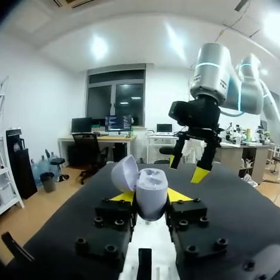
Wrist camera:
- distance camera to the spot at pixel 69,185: 173.7 cm
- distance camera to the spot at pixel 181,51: 194.9 cm
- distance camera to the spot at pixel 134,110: 298.6 cm
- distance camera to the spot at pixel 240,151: 123.1 cm
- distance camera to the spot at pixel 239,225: 16.2 cm
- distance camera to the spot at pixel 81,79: 285.7 cm
